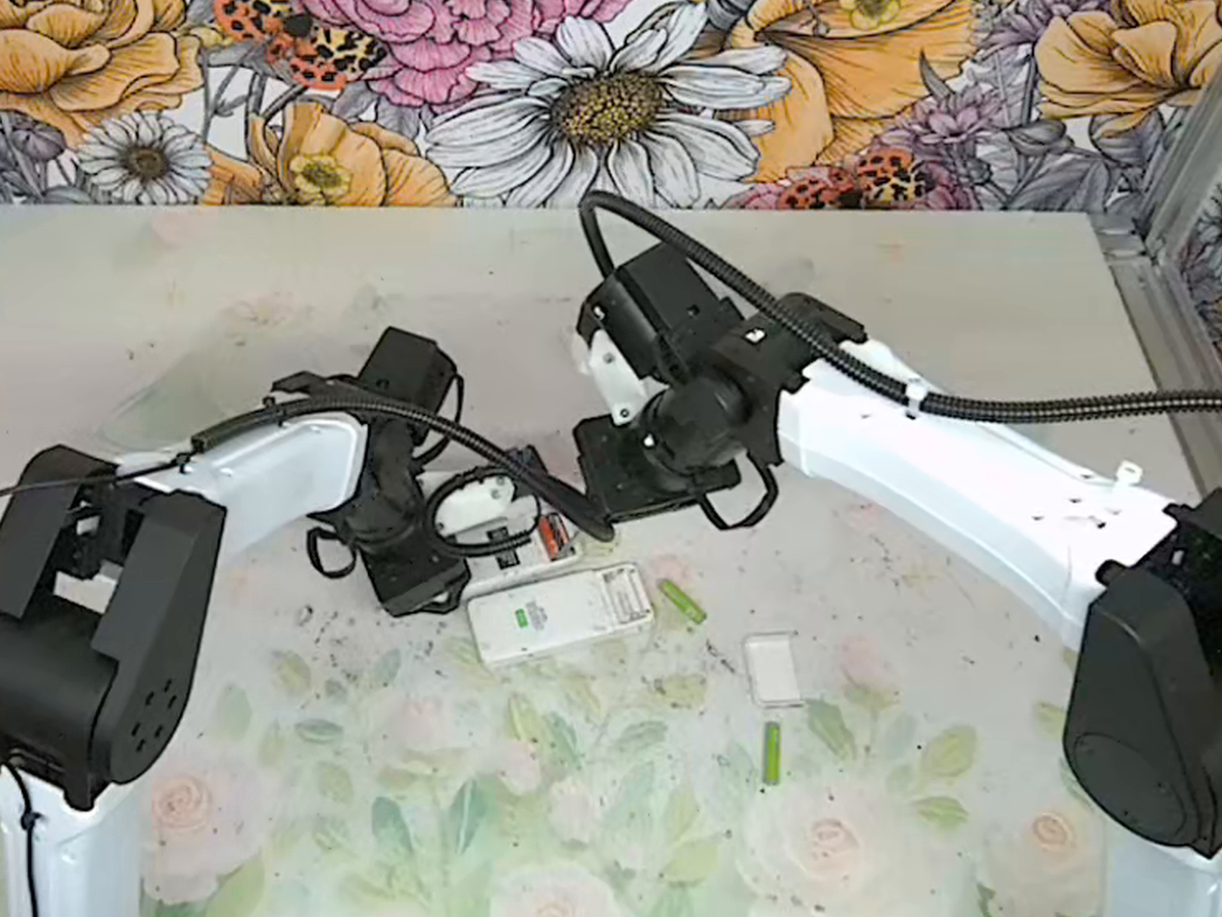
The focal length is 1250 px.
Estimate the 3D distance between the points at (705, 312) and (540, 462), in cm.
24.6
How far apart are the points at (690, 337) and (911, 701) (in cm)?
40.4
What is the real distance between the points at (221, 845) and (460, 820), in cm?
16.5
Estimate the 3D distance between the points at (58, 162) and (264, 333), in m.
0.282
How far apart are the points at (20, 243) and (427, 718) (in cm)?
65.5
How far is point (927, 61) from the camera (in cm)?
113.2
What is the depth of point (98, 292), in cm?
118.8
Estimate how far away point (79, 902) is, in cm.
58.6
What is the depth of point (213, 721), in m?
0.918
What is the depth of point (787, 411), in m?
0.620
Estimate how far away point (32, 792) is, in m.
0.554
